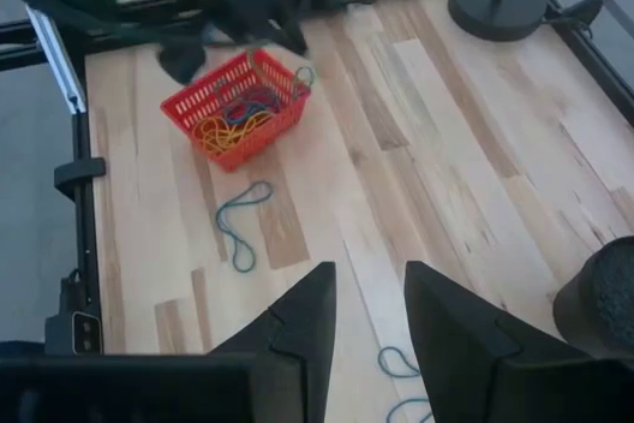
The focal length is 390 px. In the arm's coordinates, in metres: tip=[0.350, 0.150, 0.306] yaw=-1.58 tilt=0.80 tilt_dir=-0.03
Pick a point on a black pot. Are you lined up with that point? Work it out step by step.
Black pot: pixel (581, 327)
Spot straight below the gripper: (336, 362)
Gap right in the picture ≈ 0.237 m
Gap up in the picture ≈ 0.029 m
Picture right, in the arm's axes = (cos(yaw), sin(yaw)) = (cos(-1.58), sin(-1.58)) = (-0.009, -1.000)
Picture up, in the arm's axes = (-sin(yaw), cos(yaw)) = (1.000, -0.009)
Move = gap right × picture right + gap up × picture up = 0.237 × (-0.009, -1.000) + 0.029 × (1.000, -0.009) = (0.027, -0.237) m
Goal = tip + move = (0.350, 0.150) + (0.027, -0.237) = (0.377, -0.087) m
Length of the move = √(0.027² + (-0.237)²) = 0.239 m
Lined up (within 0.02 m)? 0.239 ≥ 0.02, so no
